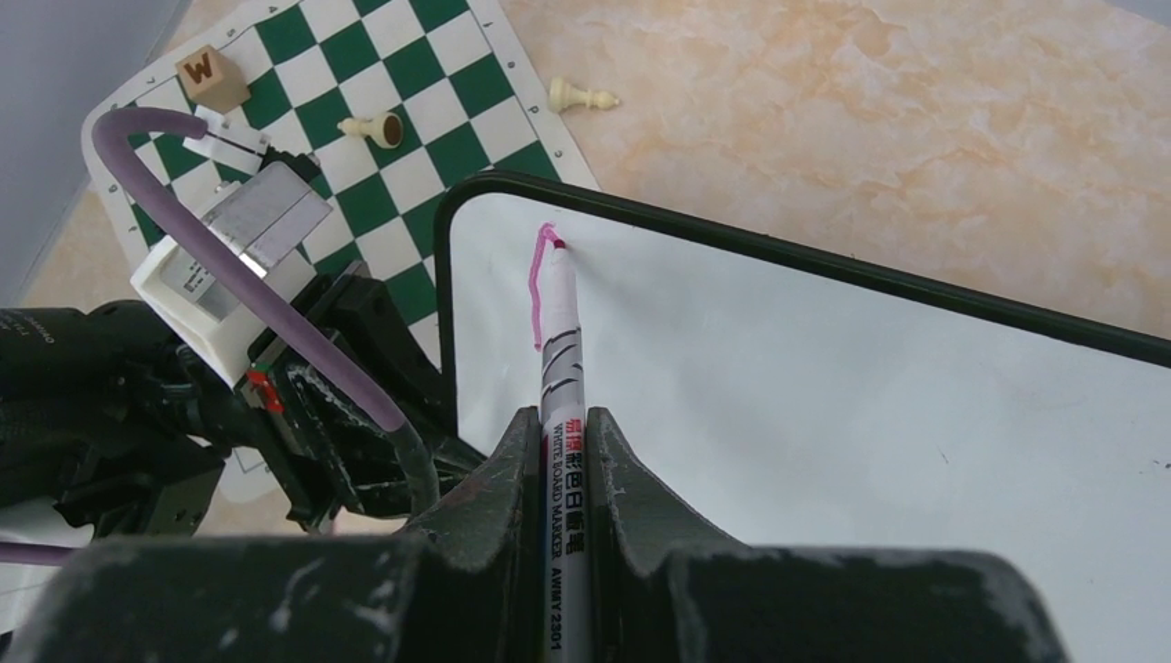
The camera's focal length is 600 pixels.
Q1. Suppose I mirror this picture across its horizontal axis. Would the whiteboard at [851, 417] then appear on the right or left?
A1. Right.

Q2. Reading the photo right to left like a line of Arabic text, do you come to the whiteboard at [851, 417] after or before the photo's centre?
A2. Before.

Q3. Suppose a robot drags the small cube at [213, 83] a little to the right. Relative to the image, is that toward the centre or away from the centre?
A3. Toward the centre.

